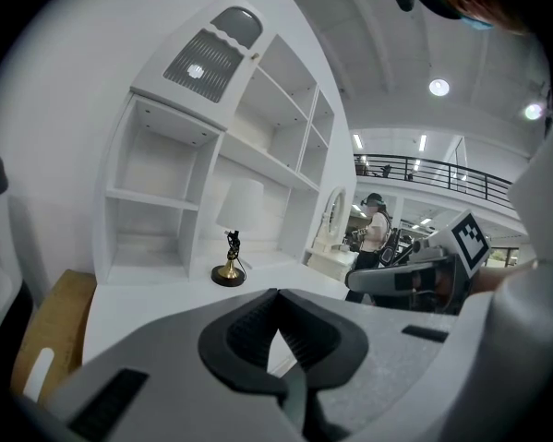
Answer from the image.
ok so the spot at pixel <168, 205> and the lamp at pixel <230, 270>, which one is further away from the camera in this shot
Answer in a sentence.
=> Comparing how far the spot at pixel <168, 205> and the lamp at pixel <230, 270> are from the camera, the farther is the lamp at pixel <230, 270>.
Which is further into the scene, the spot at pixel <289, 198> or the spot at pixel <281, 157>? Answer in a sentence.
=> For the spot at pixel <289, 198> versus the spot at pixel <281, 157>, the deeper object is the spot at pixel <289, 198>.
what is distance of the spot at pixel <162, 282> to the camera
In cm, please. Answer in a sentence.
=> The camera is separated from the spot at pixel <162, 282> by 33.5cm.
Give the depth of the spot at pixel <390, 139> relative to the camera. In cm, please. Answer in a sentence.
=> The camera sees the spot at pixel <390, 139> at a depth of 327.0cm.
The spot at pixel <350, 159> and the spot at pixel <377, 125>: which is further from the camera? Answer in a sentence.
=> Comparing the spot at pixel <350, 159> with the spot at pixel <377, 125>, the object at greater depth is the spot at pixel <377, 125>.
